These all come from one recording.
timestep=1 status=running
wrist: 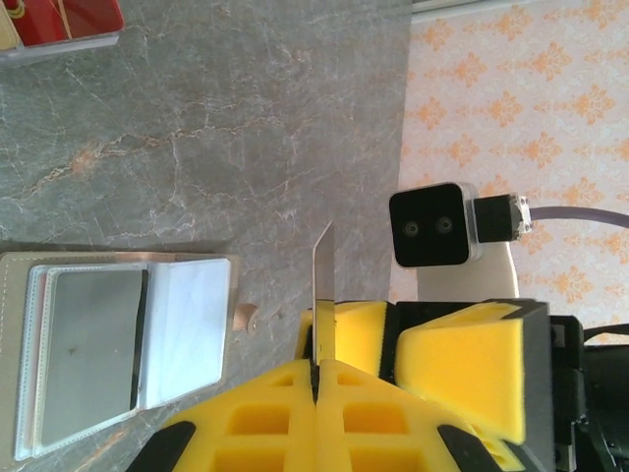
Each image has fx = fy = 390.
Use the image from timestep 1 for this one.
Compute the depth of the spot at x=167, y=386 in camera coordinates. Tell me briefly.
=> I'd say 25.7cm.
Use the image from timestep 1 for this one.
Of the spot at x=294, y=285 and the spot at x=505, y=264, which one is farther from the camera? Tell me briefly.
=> The spot at x=294, y=285 is further away.
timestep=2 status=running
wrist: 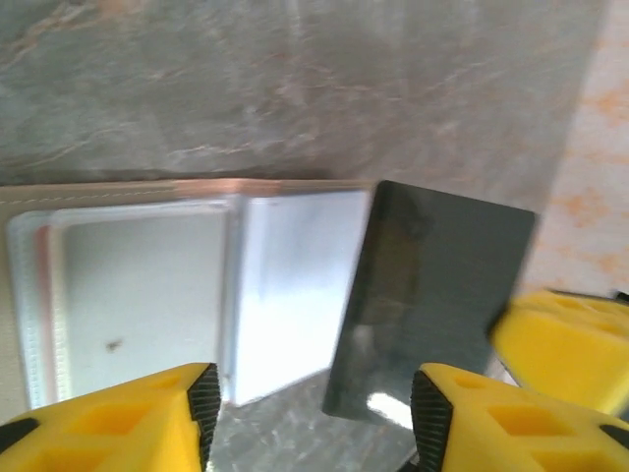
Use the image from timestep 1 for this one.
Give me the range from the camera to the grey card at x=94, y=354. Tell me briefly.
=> Roughly 20.9cm.
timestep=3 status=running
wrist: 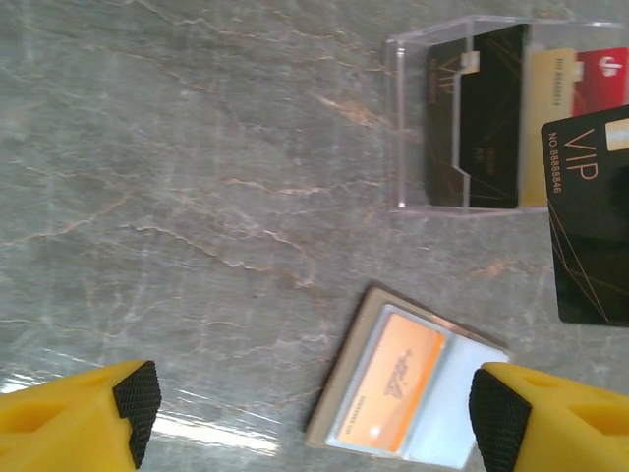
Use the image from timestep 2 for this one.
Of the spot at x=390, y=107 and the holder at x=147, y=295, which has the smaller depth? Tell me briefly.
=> It looks like the holder at x=147, y=295 is nearer.
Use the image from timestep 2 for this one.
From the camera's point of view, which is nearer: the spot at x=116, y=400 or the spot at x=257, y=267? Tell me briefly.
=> The nearer one is the spot at x=116, y=400.
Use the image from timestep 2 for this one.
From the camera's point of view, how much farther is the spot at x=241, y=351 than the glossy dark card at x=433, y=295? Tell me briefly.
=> By about 3.5cm.
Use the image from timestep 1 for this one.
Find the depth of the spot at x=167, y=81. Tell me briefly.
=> Roughly 24.5cm from the viewpoint.
